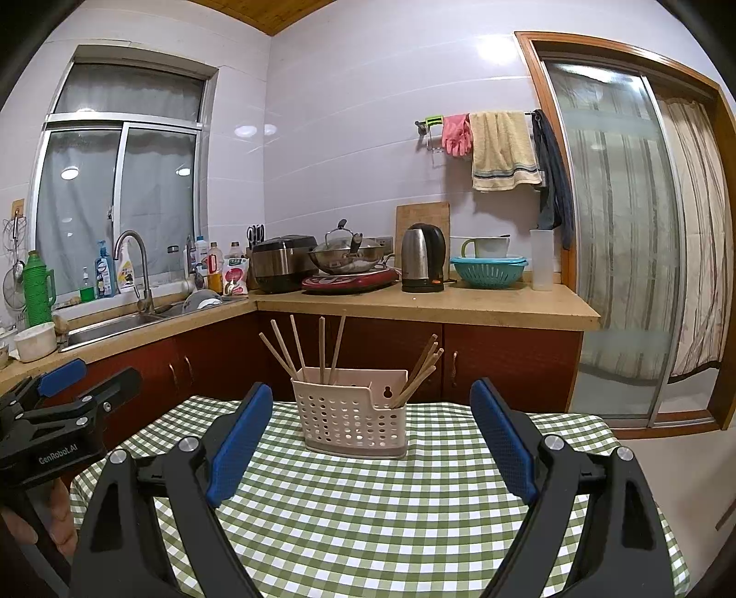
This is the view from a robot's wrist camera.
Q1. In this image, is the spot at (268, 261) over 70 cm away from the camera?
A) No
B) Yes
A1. B) Yes

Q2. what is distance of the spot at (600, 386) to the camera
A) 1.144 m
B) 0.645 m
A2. A) 1.144 m

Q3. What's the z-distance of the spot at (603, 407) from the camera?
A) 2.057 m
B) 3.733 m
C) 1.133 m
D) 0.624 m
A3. C) 1.133 m

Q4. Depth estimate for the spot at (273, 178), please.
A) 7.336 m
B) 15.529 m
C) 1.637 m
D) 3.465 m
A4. C) 1.637 m

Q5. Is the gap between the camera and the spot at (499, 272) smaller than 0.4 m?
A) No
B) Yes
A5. A) No

